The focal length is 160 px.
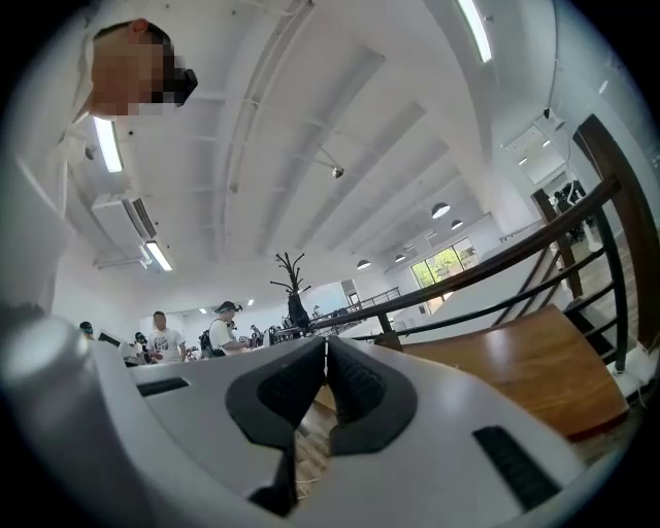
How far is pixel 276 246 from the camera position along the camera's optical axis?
534.0cm

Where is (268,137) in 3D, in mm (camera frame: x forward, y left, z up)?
(2039, 970, 2002)

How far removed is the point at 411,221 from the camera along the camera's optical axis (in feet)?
19.640

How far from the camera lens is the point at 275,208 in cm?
368.7

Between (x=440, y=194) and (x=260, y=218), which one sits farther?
(x=440, y=194)

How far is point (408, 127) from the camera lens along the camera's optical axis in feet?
7.864

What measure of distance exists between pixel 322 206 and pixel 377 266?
4430 millimetres

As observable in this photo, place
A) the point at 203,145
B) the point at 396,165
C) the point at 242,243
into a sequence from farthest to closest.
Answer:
the point at 242,243, the point at 396,165, the point at 203,145

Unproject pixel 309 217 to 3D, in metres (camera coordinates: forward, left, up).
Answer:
(4.528, 0.563, 1.326)

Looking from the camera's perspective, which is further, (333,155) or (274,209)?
(274,209)

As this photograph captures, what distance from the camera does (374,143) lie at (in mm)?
2807

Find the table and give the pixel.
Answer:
[516, 361]

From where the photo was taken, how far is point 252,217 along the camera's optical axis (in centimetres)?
360.4

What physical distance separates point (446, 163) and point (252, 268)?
22.850 feet

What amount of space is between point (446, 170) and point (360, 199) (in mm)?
2861

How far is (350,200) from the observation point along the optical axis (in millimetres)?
4294

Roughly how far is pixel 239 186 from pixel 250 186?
0.351 meters

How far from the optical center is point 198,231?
3200 millimetres
